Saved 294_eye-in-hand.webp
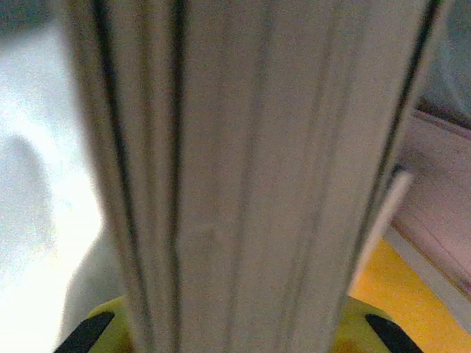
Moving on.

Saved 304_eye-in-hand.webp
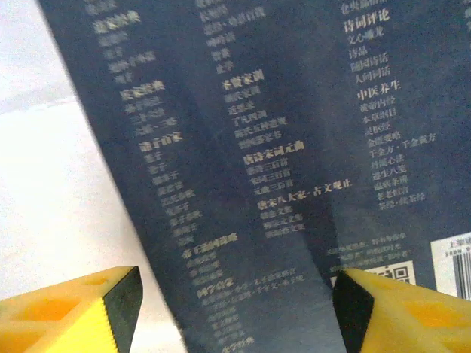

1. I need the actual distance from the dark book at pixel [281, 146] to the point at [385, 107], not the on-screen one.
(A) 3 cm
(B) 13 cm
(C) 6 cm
(A) 3 cm
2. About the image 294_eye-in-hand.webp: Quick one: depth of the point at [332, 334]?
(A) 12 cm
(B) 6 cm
(B) 6 cm
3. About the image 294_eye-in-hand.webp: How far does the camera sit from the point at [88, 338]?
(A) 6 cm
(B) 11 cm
(A) 6 cm
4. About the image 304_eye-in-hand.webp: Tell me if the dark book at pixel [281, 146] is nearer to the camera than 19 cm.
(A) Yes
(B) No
(A) Yes
